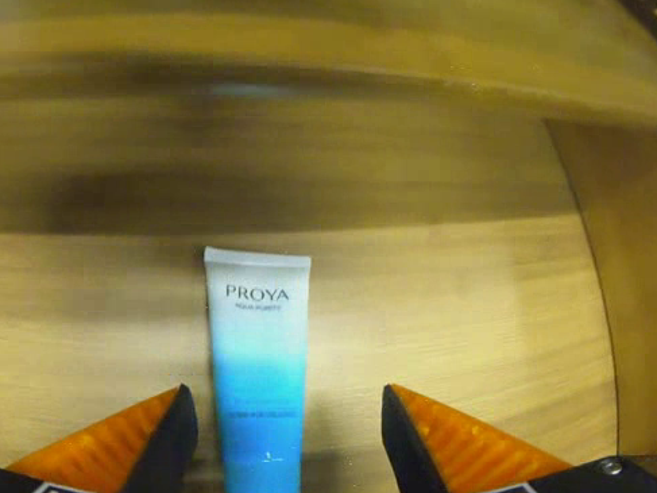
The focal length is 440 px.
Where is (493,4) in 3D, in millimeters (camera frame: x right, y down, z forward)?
(71, -112, 148)

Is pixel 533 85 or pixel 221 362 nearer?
pixel 533 85

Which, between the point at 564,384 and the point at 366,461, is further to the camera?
the point at 564,384

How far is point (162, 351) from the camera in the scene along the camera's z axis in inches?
7.00

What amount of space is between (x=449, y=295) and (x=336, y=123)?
0.124 metres

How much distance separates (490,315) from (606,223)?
0.373ft

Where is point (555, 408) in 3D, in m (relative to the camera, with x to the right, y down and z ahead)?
(0.136, 0.112, 0.222)

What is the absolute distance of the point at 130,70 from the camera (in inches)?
3.72

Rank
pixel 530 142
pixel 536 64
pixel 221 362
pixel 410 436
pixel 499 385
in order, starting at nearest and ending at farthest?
pixel 410 436 → pixel 536 64 → pixel 221 362 → pixel 499 385 → pixel 530 142

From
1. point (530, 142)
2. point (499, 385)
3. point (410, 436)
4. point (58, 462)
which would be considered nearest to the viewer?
point (58, 462)

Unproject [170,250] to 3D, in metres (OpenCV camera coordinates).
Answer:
(-0.072, 0.003, 0.193)

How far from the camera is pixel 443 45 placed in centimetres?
12.4

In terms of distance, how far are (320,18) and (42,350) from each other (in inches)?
7.39

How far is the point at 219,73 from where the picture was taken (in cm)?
10.1

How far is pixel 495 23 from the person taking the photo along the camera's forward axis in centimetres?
14.0

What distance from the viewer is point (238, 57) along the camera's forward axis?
0.100m

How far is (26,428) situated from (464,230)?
251 millimetres

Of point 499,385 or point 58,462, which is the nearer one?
point 58,462

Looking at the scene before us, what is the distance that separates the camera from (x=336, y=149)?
0.766 ft

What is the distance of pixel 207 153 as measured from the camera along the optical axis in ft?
0.700

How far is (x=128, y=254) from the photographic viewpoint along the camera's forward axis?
7.35 inches

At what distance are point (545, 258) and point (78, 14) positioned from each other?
0.891 feet

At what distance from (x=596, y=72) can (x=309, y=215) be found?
15.7cm
